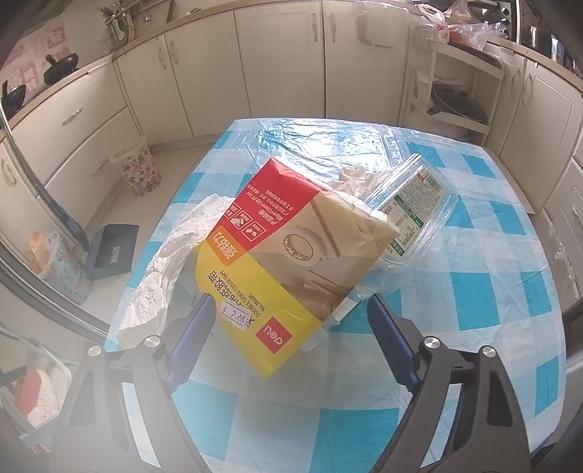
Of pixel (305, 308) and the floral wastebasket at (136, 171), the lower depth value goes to pixel (305, 308).
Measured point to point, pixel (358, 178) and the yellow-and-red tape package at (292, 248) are 8.0 centimeters apart.
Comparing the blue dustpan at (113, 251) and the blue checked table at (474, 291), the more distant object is the blue dustpan.
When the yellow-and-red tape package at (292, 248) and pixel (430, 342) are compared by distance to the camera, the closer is pixel (430, 342).
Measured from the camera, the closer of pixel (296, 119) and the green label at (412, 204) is the green label at (412, 204).
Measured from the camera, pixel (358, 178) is 15.9 centimeters away.
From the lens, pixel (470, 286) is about 15.2 centimeters away.
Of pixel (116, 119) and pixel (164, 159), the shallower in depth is pixel (116, 119).
